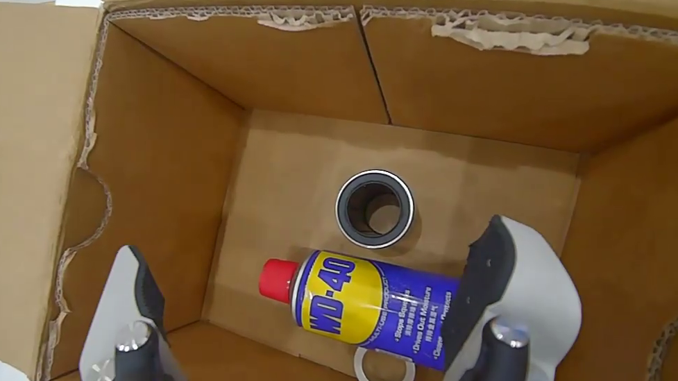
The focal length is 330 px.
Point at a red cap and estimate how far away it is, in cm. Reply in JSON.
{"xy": [275, 284], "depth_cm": 25.9}
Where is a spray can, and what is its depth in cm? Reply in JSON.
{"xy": [370, 304], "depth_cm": 22.2}
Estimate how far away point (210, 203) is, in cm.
30.5
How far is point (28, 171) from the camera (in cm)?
18.7
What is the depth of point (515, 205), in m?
0.253
